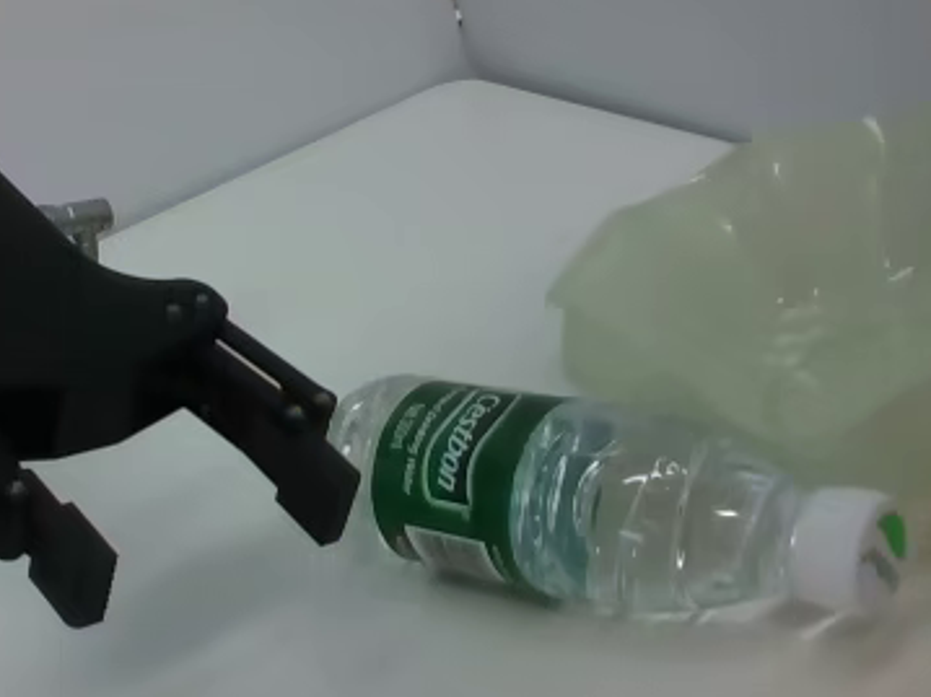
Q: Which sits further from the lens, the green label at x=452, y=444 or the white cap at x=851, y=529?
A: the green label
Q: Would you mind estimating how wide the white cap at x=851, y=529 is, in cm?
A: around 3.0 cm
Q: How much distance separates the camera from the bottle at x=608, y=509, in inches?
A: around 17.4 in
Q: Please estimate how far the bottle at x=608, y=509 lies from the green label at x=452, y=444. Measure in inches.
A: around 2.1 in
